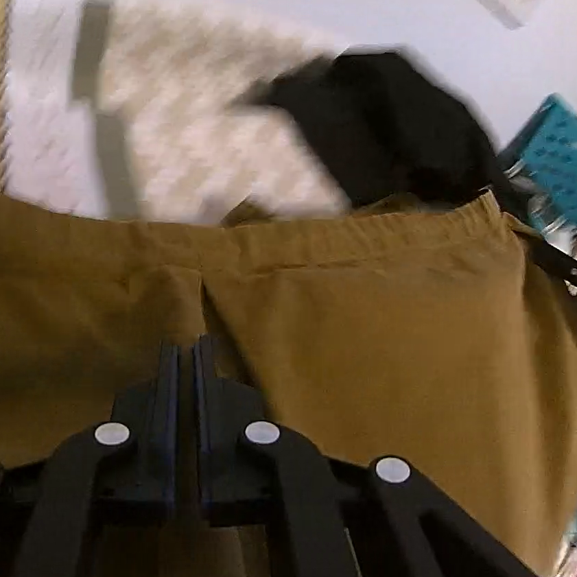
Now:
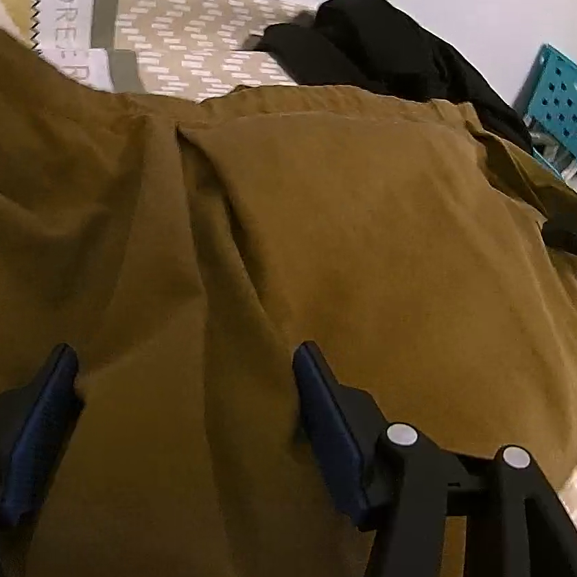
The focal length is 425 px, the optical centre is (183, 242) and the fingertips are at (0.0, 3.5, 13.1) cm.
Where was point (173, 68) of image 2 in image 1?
[170, 146]
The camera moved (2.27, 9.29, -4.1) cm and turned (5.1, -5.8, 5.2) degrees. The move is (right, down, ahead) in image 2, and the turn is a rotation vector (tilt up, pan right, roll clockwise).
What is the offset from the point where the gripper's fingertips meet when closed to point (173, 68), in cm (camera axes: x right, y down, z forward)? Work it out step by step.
Match in image 1: (170, 146)
Lens distortion: too large to triangulate
Estimated depth ≈ 29.7 cm
Right of the camera ≈ -0.8 cm
Down from the camera ≈ -12.9 cm
Offset = (right, down, depth) - fingertips = (-0.8, -12.9, 29.7) - (0.0, 3.5, 13.1) = (-0.8, -16.4, 16.6) cm
Between the fingers? no
